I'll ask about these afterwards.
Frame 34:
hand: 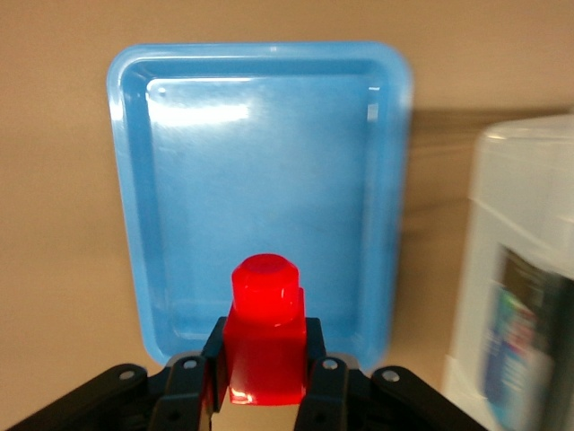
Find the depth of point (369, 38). 0.303 meters
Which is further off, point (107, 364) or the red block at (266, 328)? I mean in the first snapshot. point (107, 364)
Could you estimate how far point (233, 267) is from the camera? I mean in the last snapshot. 0.374 meters
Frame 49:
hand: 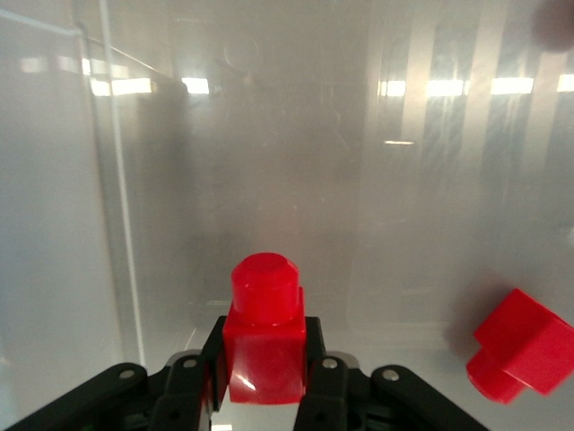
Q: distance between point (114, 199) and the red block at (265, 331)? 0.113 meters
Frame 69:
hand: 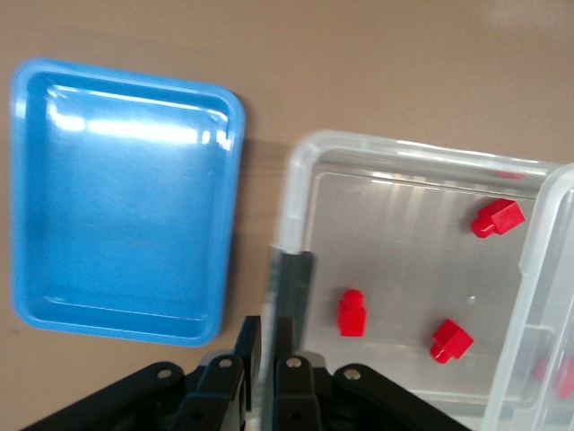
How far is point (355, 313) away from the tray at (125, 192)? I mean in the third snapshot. 0.330 meters
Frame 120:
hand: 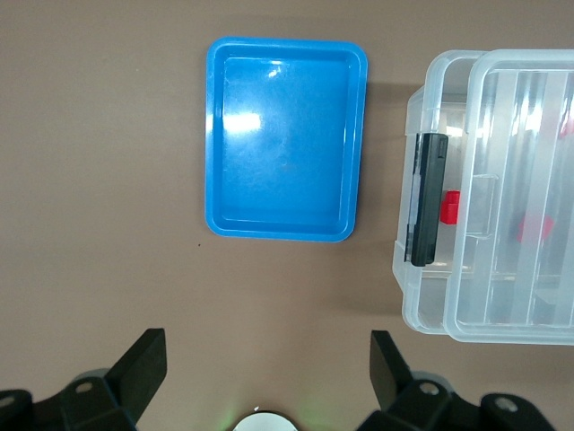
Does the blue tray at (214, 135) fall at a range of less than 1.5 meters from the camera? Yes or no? yes
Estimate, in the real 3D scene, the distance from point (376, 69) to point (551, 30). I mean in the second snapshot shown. 0.080 meters
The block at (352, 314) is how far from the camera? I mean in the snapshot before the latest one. 0.445 meters
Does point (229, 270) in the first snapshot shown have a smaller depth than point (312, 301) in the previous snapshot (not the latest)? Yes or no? yes
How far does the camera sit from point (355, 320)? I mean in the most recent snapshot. 0.677 meters
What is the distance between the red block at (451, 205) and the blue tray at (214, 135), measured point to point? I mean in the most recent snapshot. 0.422 meters
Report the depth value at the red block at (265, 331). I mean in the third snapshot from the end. 0.131 meters
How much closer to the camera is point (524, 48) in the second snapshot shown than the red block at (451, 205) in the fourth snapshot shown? 0.433 meters
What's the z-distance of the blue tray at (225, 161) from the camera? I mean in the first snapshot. 0.341 meters
